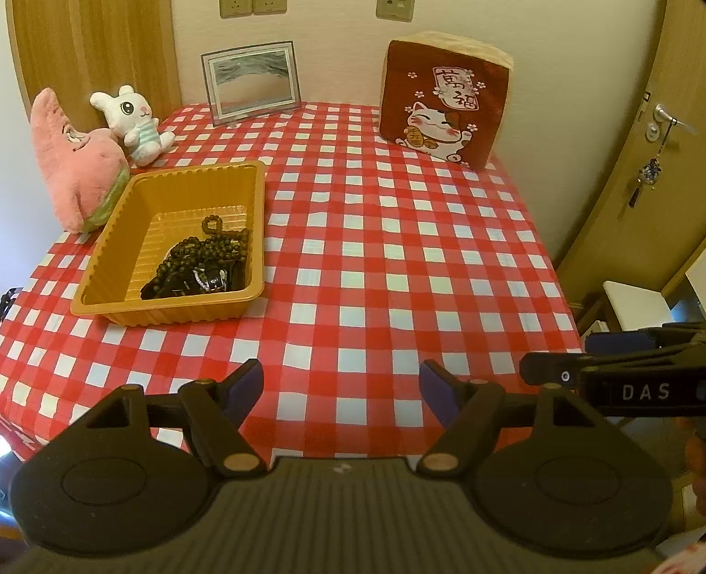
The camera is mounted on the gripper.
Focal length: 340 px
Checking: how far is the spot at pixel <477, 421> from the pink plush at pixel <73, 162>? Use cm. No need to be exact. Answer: 55 cm or so.
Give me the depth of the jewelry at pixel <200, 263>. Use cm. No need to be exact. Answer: Depth: 36 cm.
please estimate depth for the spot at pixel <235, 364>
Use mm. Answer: It's 319 mm away.
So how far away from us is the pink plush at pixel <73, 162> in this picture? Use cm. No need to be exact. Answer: Roughly 34 cm from the viewpoint.
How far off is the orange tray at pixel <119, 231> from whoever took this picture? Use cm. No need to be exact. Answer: Somewhere near 36 cm.
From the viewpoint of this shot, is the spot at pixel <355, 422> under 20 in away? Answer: Yes
